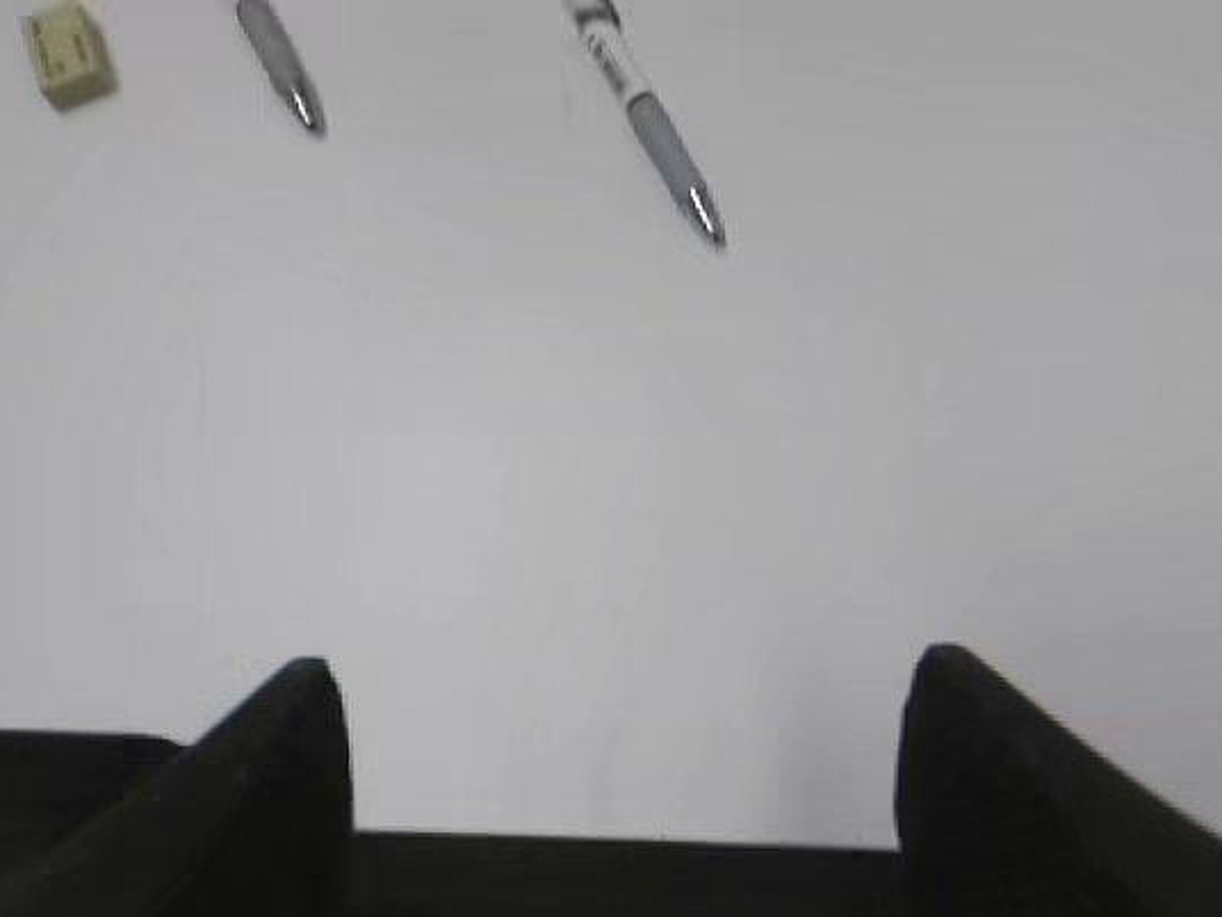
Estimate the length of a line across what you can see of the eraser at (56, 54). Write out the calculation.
Actual size ≈ 2.5 cm
Endpoints: (30, 63), (103, 39)
Size in pixels = √((103 - 30)² + (63 - 39)²) = 77 px
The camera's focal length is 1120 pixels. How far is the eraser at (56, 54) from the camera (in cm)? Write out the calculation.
Distance from the camera = focal length · actual size / size in pixels = 1120 · 2.5 / 77 = 36.4 cm
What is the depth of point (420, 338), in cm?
35.3
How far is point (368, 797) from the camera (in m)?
0.313
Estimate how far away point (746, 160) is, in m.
0.365
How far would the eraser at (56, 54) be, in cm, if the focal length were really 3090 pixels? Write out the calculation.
Distance from the camera = focal length · actual size / size in pixels = 3090 · 2.5 / 77 = 100.3 cm
